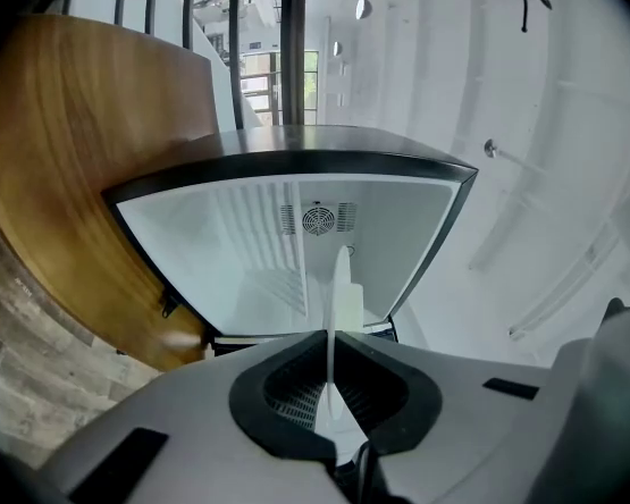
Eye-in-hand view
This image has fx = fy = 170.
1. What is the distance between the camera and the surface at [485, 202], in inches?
Close to 83.3 in.
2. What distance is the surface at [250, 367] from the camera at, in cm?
It's 6.6 cm away.
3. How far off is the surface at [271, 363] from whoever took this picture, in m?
Close to 0.070 m.
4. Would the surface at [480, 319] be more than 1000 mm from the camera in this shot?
yes
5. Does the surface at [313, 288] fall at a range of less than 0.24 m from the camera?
no
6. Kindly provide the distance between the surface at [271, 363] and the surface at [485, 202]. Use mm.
The distance is about 3715 mm.
